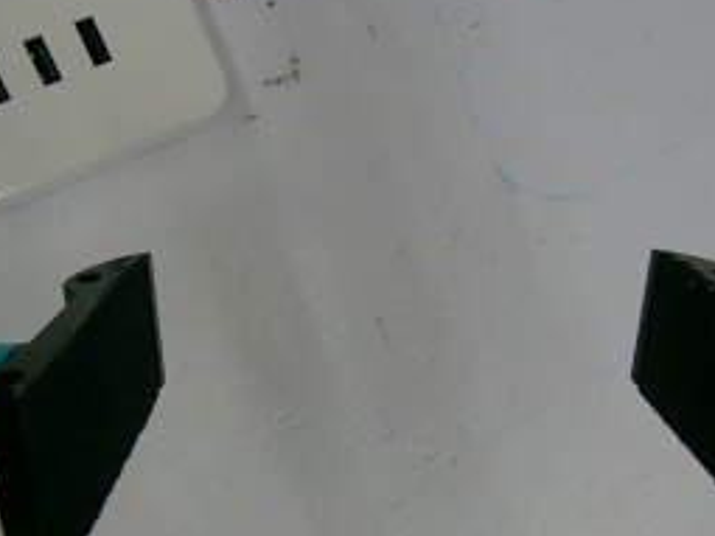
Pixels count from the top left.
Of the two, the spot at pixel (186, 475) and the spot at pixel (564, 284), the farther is the spot at pixel (564, 284).
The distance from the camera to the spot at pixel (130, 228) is 19.2 cm.
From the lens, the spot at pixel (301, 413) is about 21.5 cm away.
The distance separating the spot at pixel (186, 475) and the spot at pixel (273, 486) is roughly 3.0 cm.
